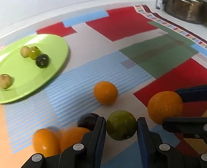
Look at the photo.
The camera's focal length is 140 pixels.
What's the distance to the steel pot at (183, 7) from the camera position in m? Format: JSON
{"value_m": 0.425}
What's the distance to the surface at (103, 51) from the camera position in m? Format: JSON
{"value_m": 0.292}
What's the distance to the surface at (114, 145) from the camera position in m? Format: JSON
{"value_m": 0.154}
What's the distance to the surface at (177, 5) from the camera position in m? Format: JSON
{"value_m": 0.436}
What's the distance to the surface at (151, 114) from the camera position in m? Format: JSON
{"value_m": 0.140}
What's the distance to the surface at (50, 165) from the camera position in m? Format: JSON
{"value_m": 0.068}
